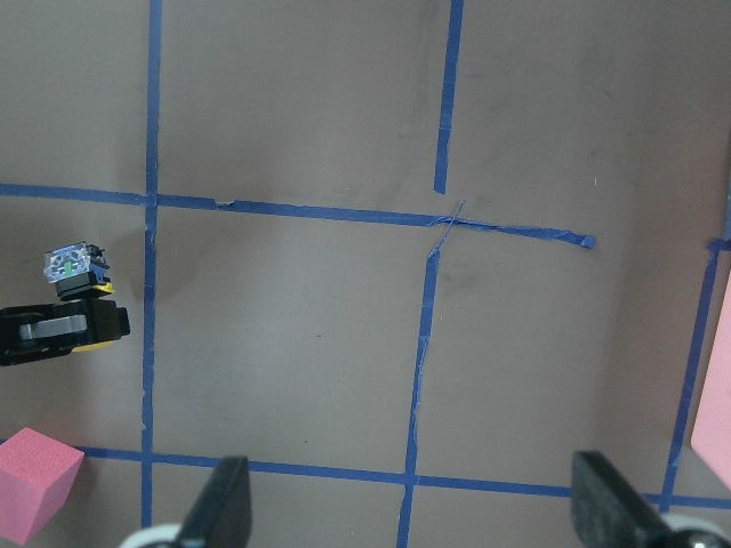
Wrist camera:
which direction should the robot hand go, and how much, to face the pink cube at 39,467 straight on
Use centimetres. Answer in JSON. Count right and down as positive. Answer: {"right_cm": -29.4, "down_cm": 13.5}
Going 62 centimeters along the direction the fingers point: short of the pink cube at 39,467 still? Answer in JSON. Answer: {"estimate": false}
